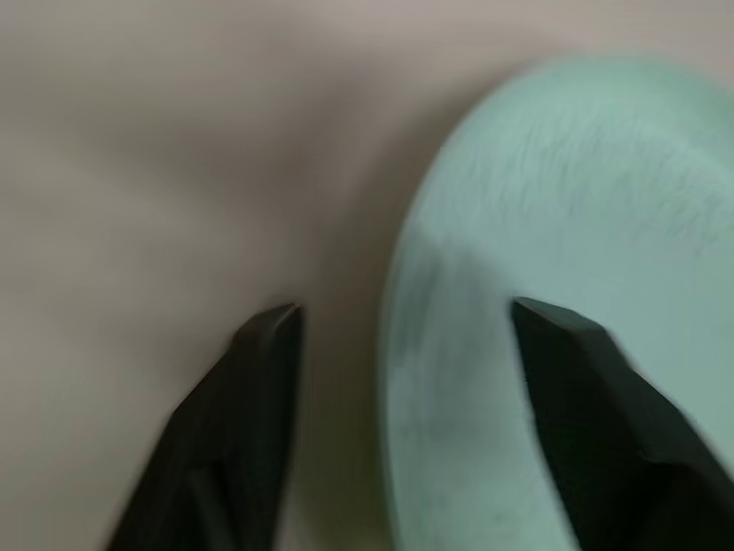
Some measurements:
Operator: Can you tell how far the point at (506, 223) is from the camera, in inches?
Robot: ~4.8 inches
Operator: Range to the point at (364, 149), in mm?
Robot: ~118 millimeters
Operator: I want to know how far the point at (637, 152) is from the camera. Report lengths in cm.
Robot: ~14.9 centimeters
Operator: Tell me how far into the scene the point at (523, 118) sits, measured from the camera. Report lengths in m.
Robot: ~0.129 meters
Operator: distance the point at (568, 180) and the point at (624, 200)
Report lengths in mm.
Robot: ~25 millimeters
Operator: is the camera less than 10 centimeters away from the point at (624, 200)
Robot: no
